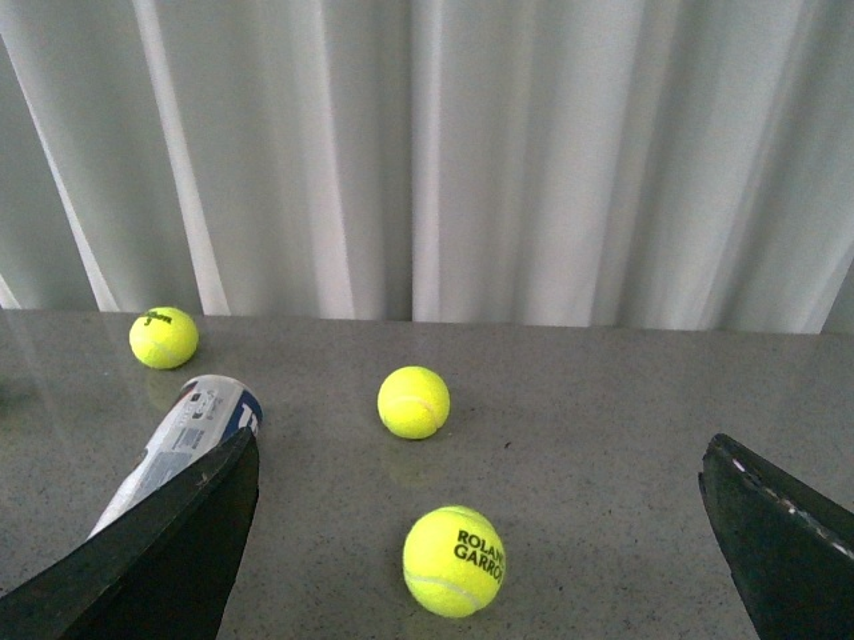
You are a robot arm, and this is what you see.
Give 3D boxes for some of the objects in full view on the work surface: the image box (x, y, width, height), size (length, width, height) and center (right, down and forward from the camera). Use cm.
1. yellow tennis ball: [403, 505, 103, 112]; [5.6, 5.5, 7.1]; [1.7, 16.7, 34.0] cm

